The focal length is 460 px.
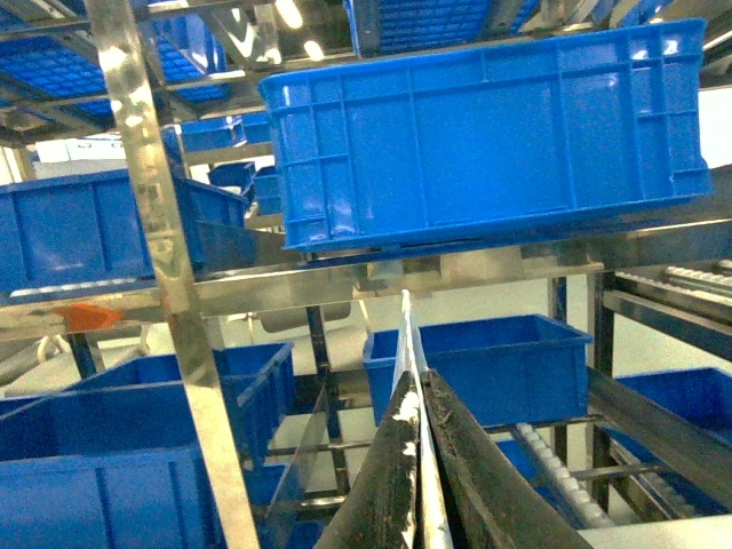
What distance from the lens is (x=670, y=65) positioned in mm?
427

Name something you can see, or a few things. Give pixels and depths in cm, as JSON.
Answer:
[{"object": "thin white sheet", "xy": [429, 474], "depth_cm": 7.9}]

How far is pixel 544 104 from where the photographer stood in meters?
0.430

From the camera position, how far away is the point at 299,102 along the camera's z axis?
0.423 metres

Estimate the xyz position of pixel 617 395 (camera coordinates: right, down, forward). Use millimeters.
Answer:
(493, 227, 947)

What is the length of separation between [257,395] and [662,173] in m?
0.722

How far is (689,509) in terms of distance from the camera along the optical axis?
102.4 centimetres

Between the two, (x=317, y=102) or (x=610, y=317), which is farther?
(x=610, y=317)

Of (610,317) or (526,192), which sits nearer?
(526,192)

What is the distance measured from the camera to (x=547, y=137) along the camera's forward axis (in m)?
0.433

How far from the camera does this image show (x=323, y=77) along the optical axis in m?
0.418

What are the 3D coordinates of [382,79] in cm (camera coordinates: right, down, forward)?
(0.4, -18.9, 42.1)

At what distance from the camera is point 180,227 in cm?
41.3

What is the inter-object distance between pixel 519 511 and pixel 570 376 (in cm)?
93.8

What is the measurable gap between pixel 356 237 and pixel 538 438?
642mm

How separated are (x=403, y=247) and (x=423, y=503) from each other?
15.74 inches

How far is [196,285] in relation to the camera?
1.401ft

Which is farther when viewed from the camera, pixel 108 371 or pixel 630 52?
pixel 108 371
